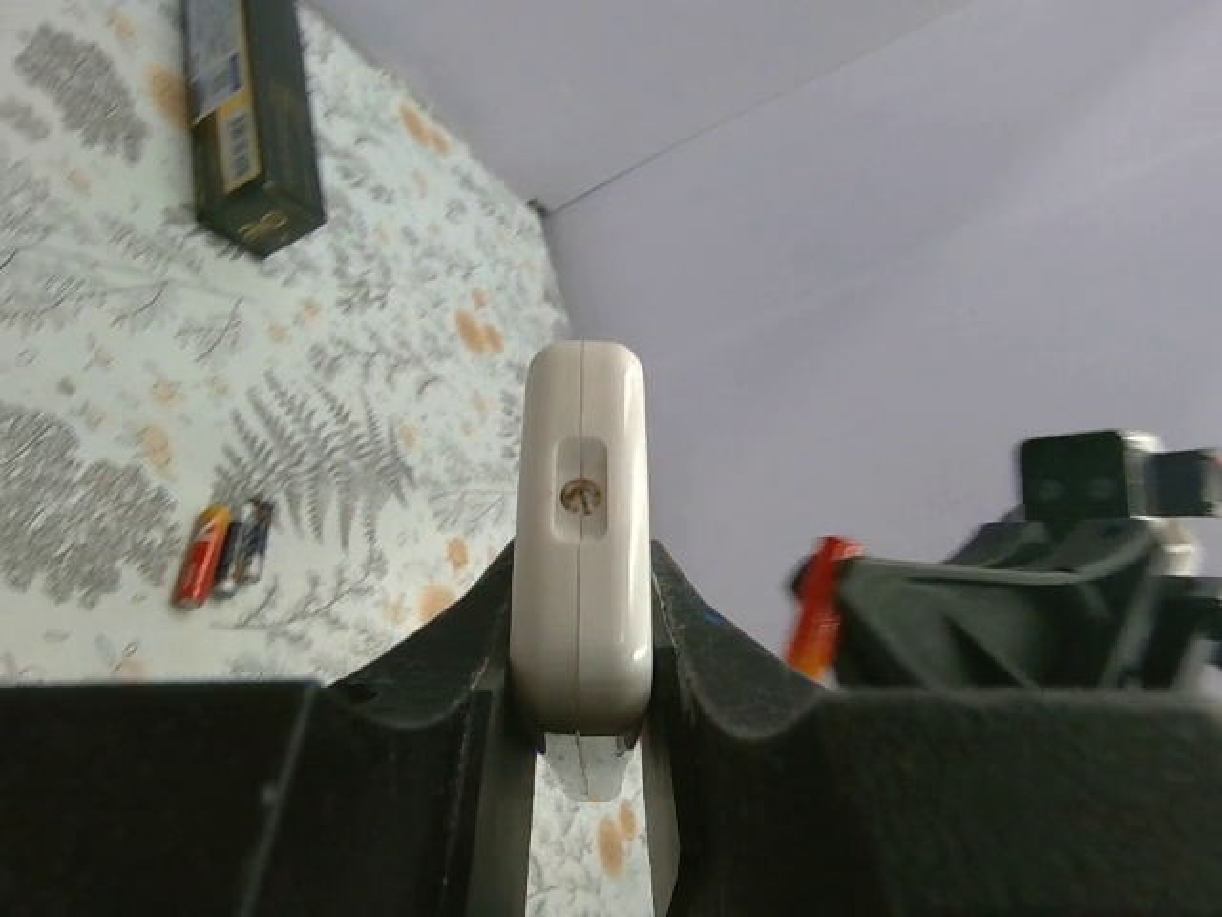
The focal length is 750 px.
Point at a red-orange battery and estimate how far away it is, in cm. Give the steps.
Location: (197, 581)
Opposite edges: (188, 607), (220, 506)
Size in the image = sqrt((220 - 188)**2 + (607 - 506)**2) = 106 px
Physical size ~ 4.4 cm
Depth = focal length * physical size / size in the image = 750 * 4.4 / 106 = 31.1 cm
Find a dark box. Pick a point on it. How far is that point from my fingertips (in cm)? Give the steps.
Where the fingertips would meet: pixel (589, 556), depth ~ 14.9 cm
Dark box: pixel (252, 128), depth ~ 36.7 cm
Ahead = object depth - fingertip depth = 36.7 - 14.9 = 21.8 cm
Right of the fingertips ~ -16.8 cm
Down from the fingertips ~ -18.4 cm
Straight-line distance = sqrt(ahead**2 + right**2 + down**2) = sqrt(21.8**2 + (-16.8)**2 + (-18.4)**2) = 33.1 cm
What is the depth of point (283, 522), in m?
0.354
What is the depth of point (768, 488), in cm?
80.0
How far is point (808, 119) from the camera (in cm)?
83.7
